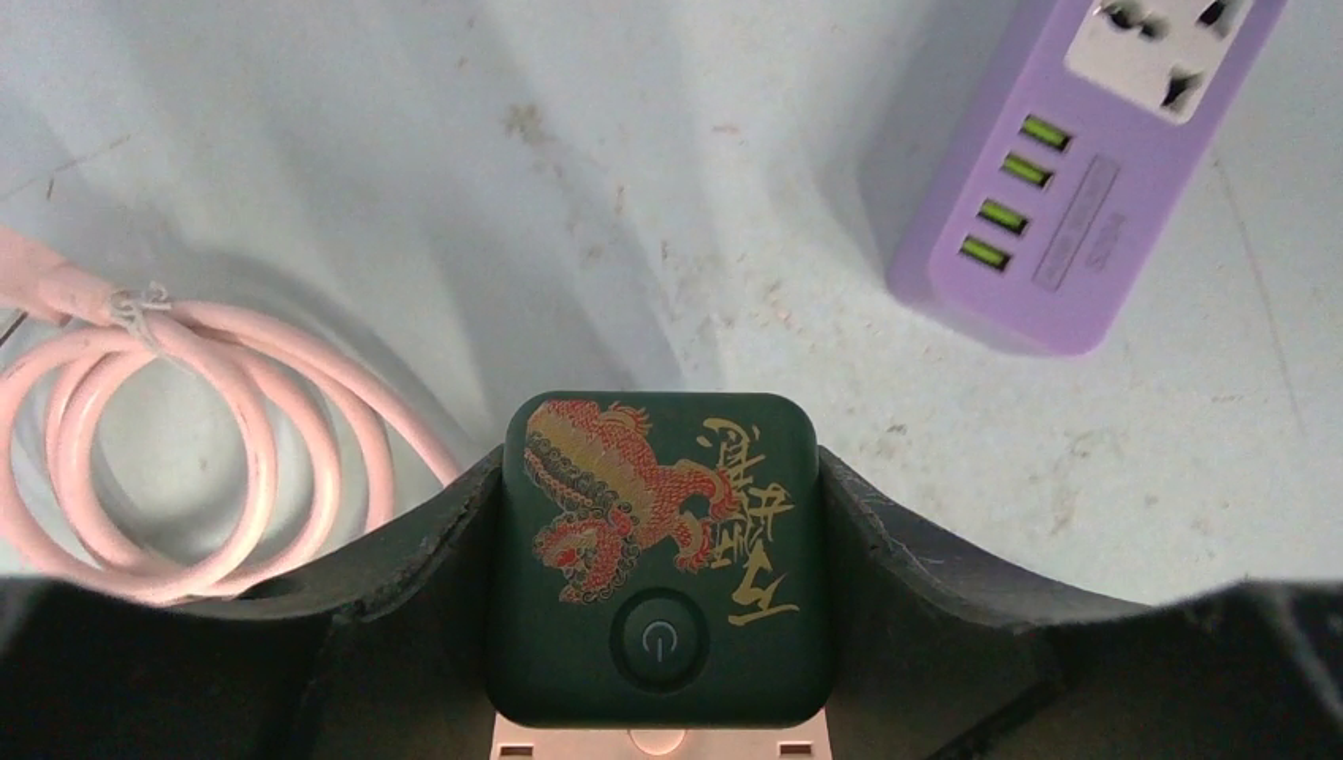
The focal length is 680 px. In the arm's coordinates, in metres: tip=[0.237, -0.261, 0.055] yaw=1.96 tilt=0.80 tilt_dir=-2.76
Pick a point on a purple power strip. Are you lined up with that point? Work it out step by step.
Purple power strip: at (1019, 268)
Going straight down, the gripper lands at: (665, 462)
Offset right in the picture ≈ 0.086 m
Offset up in the picture ≈ 0.044 m
Picture right, in the arm's axes = (cos(yaw), sin(yaw)) = (cos(1.96), sin(1.96)) = (-0.379, 0.925)
Picture up, in the arm's axes = (-sin(yaw), cos(yaw)) = (-0.925, -0.379)
Move = offset right · picture right + offset up · picture up = 0.086 · (-0.379, 0.925) + 0.044 · (-0.925, -0.379) = (-0.073, 0.063) m
Target = tip + move = (0.237, -0.261) + (-0.073, 0.063) = (0.164, -0.198) m
Length of the move = √((-0.073)² + 0.063²) = 0.096 m
Lined up (within 0.02 m)? 0.096 ≥ 0.02, so no
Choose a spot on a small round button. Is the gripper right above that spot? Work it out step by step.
Small round button: at (659, 640)
Going straight down, the gripper lands at: (665, 462)
Offset right in the picture ≈ 0.000 m
Offset up in the picture ≈ -0.018 m
Picture right, in the arm's axes = (cos(yaw), sin(yaw)) = (cos(1.96), sin(1.96)) = (-0.379, 0.925)
Picture up, in the arm's axes = (-sin(yaw), cos(yaw)) = (-0.925, -0.379)
Move = offset right · picture right + offset up · picture up = 0.000 · (-0.379, 0.925) + (-0.018) · (-0.925, -0.379) = (0.017, 0.007) m
Target = tip + move = (0.237, -0.261) + (0.017, 0.007) = (0.254, -0.254) m
Length of the move = √(0.017² + 0.007²) = 0.018 m
Lined up (within 0.02 m)? 0.018 < 0.02, so yes
